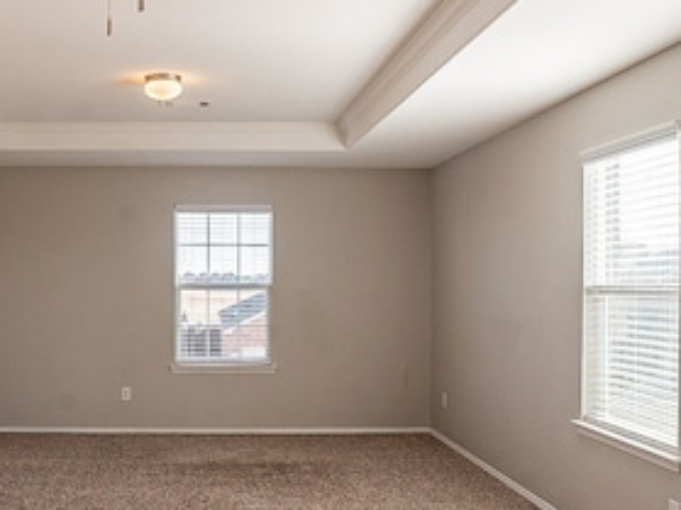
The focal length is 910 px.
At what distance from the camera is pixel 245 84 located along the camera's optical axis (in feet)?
17.4

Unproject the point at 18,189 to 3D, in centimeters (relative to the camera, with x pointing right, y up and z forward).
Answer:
(-269, 55, 733)

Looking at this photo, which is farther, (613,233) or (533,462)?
(533,462)

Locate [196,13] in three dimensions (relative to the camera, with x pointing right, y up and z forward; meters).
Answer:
(-0.63, 1.05, 3.88)

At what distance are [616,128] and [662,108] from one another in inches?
16.5

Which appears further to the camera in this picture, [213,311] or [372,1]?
[213,311]

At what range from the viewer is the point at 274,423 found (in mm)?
7647

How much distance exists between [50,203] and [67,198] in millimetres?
148

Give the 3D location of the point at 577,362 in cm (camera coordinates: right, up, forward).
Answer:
(118, -54, 490)

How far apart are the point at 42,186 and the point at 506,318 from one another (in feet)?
12.7

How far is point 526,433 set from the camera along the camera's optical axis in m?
5.63

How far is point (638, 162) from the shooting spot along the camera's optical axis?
4.32 meters

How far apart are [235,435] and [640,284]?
4.01 meters

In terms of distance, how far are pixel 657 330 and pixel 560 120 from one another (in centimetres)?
142

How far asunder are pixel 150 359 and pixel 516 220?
10.8ft

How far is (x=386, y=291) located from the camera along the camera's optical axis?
7846mm

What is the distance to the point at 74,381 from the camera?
7371 mm

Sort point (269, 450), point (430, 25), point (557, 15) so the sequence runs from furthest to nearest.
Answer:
point (269, 450) > point (430, 25) > point (557, 15)

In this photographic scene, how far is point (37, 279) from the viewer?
24.1 ft

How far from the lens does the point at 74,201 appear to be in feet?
24.3

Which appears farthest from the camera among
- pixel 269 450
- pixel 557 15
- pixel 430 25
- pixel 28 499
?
pixel 269 450

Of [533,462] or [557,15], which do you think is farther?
[533,462]

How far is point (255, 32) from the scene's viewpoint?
422 centimetres
